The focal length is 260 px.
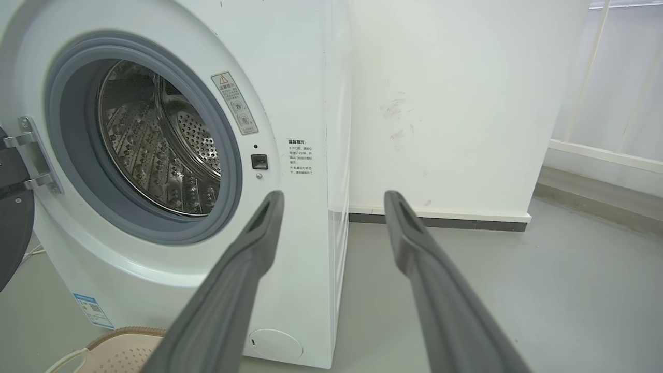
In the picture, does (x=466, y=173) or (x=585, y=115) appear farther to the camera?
(x=585, y=115)

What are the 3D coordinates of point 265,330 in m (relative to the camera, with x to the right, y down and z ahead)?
(-0.129, 0.293, 0.508)

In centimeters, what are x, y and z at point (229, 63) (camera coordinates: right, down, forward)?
(-12.4, -14.8, 31.4)

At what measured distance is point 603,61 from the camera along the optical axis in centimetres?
106.7

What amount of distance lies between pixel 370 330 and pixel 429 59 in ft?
2.627

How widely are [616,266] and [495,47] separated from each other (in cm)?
82.0

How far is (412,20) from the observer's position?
75.9cm

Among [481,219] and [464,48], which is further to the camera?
[481,219]

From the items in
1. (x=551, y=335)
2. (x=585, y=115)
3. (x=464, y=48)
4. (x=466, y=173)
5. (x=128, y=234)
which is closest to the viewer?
(x=128, y=234)

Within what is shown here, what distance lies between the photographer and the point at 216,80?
32.8 centimetres

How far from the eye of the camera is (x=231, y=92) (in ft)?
1.087

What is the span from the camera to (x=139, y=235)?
1.544 feet

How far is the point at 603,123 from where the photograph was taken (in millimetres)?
1140

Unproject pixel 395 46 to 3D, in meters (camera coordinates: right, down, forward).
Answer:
(0.203, -0.427, 0.797)

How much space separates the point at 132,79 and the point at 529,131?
115.9 cm

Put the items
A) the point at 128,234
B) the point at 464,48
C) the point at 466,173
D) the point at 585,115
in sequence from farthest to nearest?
the point at 585,115
the point at 466,173
the point at 464,48
the point at 128,234

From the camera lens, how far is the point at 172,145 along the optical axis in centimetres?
76.1

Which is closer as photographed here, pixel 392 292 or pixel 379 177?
pixel 392 292

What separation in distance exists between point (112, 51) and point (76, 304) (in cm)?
78.7

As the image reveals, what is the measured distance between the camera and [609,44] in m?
1.035

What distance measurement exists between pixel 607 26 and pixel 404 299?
1432 millimetres

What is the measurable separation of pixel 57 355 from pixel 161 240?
48.8 centimetres

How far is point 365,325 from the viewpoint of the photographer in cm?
65.2
